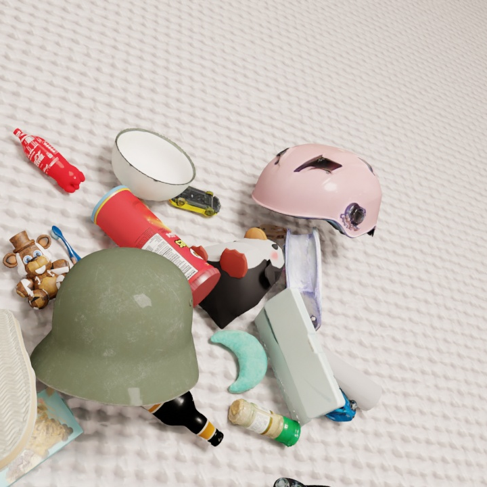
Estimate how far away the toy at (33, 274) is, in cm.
90.4
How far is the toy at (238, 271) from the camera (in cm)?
105.6
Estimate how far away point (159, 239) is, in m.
0.939
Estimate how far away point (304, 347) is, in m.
0.962
